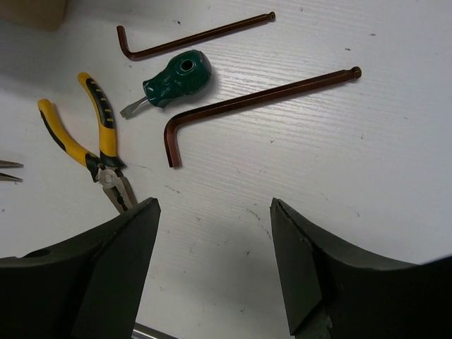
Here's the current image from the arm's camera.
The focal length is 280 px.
### If the hex key at column 318, row 82 and the green-handled screwdriver at column 187, row 73 were both pushed leftward across the camera's view, which of the hex key at column 318, row 82 or the green-handled screwdriver at column 187, row 73 would be in the lead?
the green-handled screwdriver

### To line up the gripper with the hex key at column 318, row 82, which way, left or right, should the hex key at column 318, row 82 be moved in the camera's view?
left

